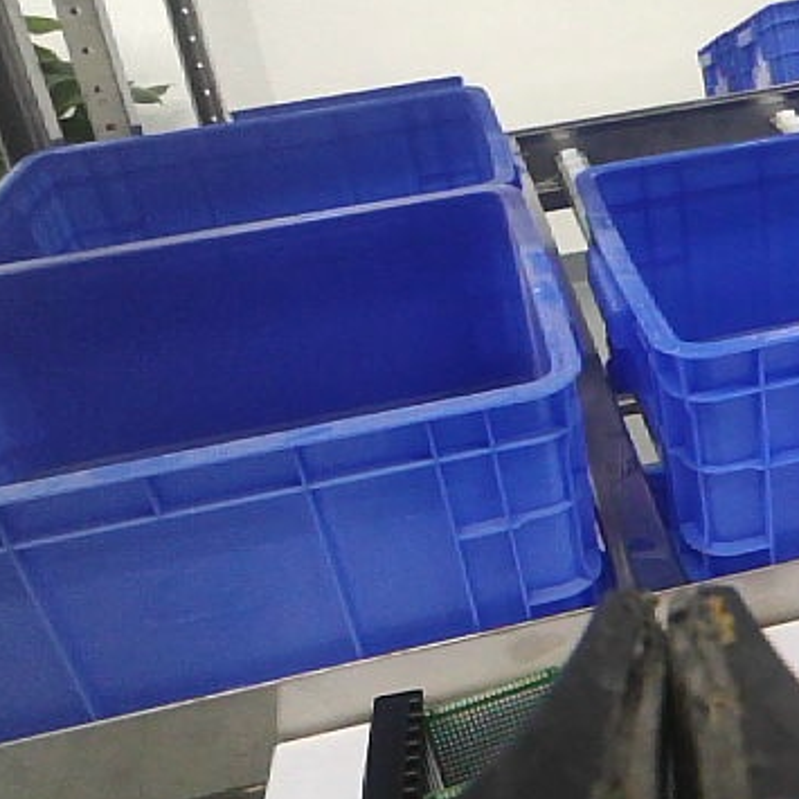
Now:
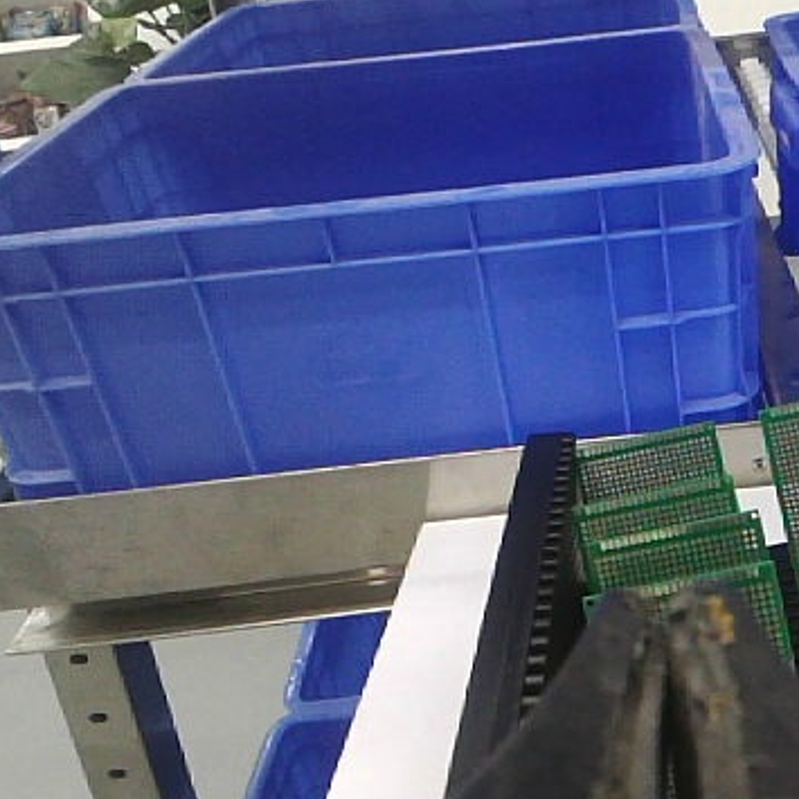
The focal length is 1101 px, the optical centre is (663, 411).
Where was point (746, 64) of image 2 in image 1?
[565, 155]
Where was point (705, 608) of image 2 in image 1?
on the gripper
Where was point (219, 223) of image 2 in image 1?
[33, 493]
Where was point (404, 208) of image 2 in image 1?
[228, 457]
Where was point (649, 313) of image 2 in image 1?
[487, 520]
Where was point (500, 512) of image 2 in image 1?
[355, 724]
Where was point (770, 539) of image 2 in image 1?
hidden
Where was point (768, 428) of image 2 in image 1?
hidden
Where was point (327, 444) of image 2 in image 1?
[169, 679]
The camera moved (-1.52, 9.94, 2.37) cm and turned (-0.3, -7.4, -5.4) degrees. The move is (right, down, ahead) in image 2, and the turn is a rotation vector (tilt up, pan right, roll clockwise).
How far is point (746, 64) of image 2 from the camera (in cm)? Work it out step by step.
Match in image 1: (565, 155)
Lens distortion: small
Corrected for the turn = (565, 155) rotated by (0.3, 7.4, 5.4) degrees = (732, 148)
Disparity in y = 148 - 64 = 84 px
Pixels from centre = 148 - 411 = -263 px
Depth = (focal length × move down - pixels from centre × move ahead) / disparity = (1101 × 9.94 - (-263) × 2.37) / 84 = (10943.94 - (-623.31)) / 84 = 11567.25 / 84 = 137.7 cm
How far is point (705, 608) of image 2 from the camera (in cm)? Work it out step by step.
Match in image 1: it moves with the camera, so can't triangulate
Estimated depth ≈ 11.1 cm
